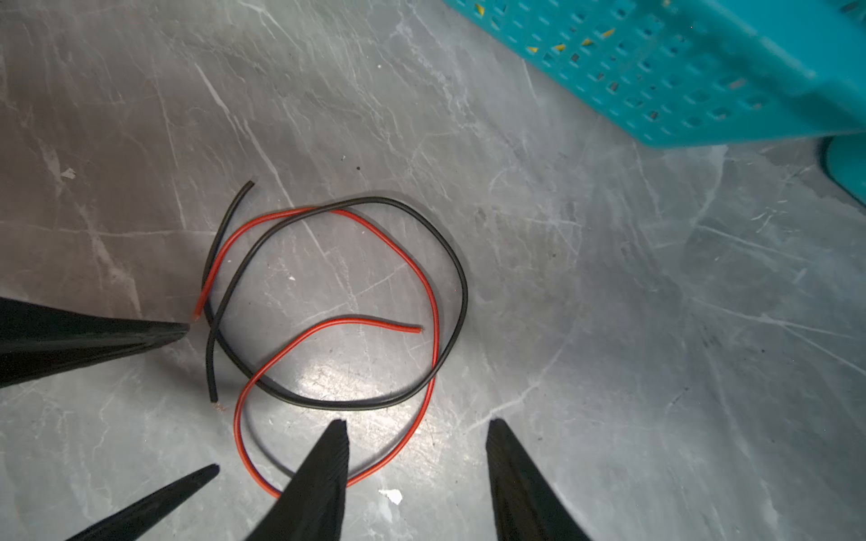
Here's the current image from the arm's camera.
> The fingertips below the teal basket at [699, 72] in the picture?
yes
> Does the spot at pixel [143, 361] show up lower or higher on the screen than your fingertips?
higher
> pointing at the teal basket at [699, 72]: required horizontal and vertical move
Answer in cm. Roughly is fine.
10 right / 10 up
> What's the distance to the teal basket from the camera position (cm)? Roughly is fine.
11
